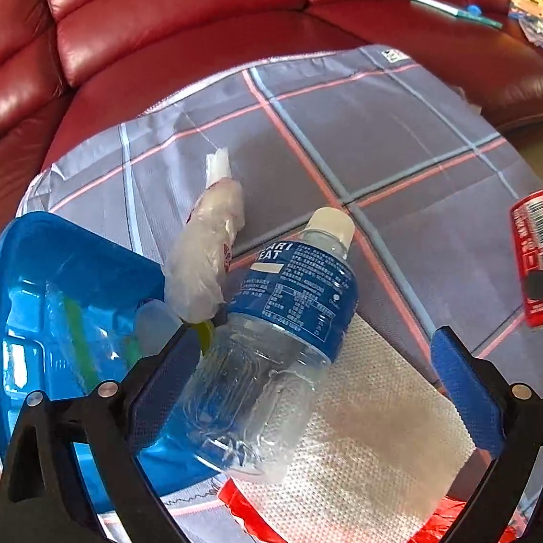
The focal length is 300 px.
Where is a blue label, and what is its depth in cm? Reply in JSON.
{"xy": [295, 289], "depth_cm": 13.5}
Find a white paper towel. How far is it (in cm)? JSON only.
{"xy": [370, 441], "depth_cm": 14.2}
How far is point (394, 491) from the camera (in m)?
0.116
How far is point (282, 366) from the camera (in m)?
0.121
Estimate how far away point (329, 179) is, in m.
0.246
